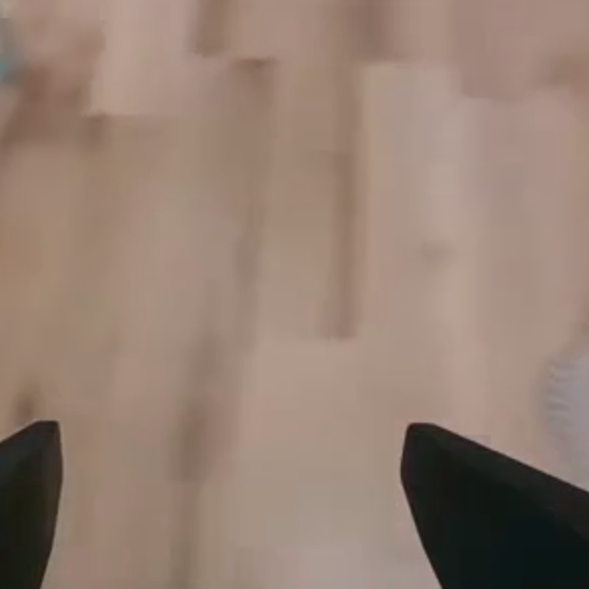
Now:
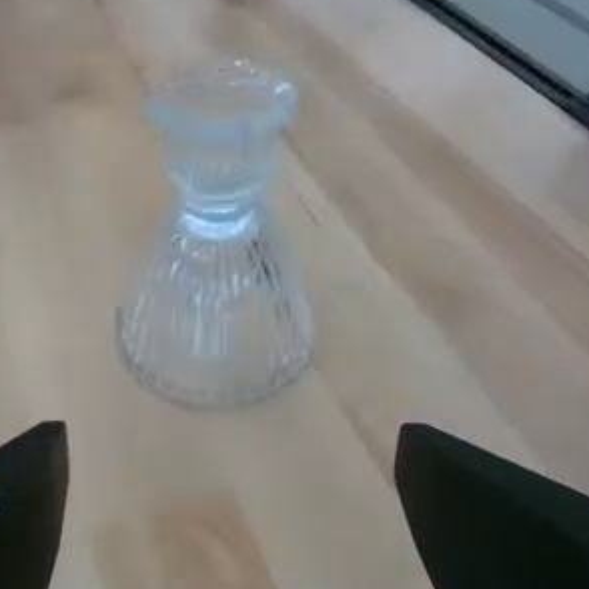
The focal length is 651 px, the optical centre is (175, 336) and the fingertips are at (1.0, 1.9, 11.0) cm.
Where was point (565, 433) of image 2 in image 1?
out of view
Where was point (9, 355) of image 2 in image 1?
[444, 363]
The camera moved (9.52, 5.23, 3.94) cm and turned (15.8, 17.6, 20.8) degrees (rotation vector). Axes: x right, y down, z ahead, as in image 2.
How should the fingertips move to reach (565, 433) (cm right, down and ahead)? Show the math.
Same point in image 1: out of view, so can't triangulate
Depth by eye ≈ 20.2 cm
Right of the camera = (x - centre x) · depth / focal length = (565 - 175) · 20.2 / 651 = 12.1 cm
Down from the camera = (y - centre y) · depth / focal length = (433 - 336) · 20.2 / 651 = 3.0 cm
From the fingertips = (right, down, depth) - fingertips = (12.1, 3.0, 20.2) - (1.0, 1.9, 11.0) = (11.1, 1.1, 9.2) cm
Between the fingers? no
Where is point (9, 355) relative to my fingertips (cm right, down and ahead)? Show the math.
Same point in image 1: (444, 363)
Lens distortion: small
With the camera's turn undone = (444, 363) rotated by (-15.8, -17.6, -20.8) degrees = (262, 478)
Parallax in x = 262 - 9 = 253 px
Pixels from centre = 262 - 175 = 87 px
Depth = (focal length · move right - pixels from centre · move ahead) / parallax = (651 · 9.52 - 87 · 3.94) / 253 = (6197.52 - 342.78) / 253 = 5854.74 / 253 = 23.1 cm
Right of the camera = (x - centre x) · depth / focal length = (9 - 175) · 23.1 / 651 = -5.9 cm
Down from the camera = (y - centre y) · depth / focal length = (355 - 336) · 23.1 / 651 = 0.7 cm
From the fingertips = (right, down, depth) - fingertips = (-5.9, 0.7, 23.1) - (1.0, 1.9, 11.0) = (-6.9, -1.2, 12.1) cm
Between the fingers? no
